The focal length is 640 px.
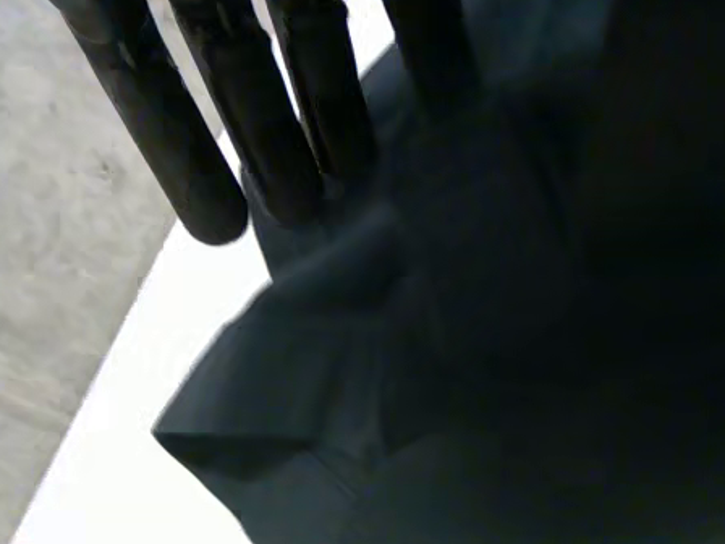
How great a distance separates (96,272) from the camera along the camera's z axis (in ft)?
1.81

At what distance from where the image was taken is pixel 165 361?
378mm

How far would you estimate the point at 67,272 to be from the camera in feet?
1.77

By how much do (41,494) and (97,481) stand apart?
138 millimetres

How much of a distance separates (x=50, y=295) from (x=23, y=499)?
0.507 feet

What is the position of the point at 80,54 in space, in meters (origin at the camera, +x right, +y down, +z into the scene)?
(-0.265, -0.205, 0.604)

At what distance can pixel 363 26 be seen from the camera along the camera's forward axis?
43.6 centimetres

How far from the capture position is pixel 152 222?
600 mm

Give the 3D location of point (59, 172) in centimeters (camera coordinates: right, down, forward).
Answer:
(-26.1, -8.6, 55.9)

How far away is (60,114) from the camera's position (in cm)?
57.5

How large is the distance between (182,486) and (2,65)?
45.9cm

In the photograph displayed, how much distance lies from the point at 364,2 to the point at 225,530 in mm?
384

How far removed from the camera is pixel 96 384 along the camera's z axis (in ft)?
1.69

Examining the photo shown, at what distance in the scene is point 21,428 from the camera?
485 mm

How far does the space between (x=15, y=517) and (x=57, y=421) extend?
70mm

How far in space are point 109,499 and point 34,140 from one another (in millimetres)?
355

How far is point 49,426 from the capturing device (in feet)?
1.63

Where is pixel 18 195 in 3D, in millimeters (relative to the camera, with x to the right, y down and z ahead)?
(-281, -63, 532)
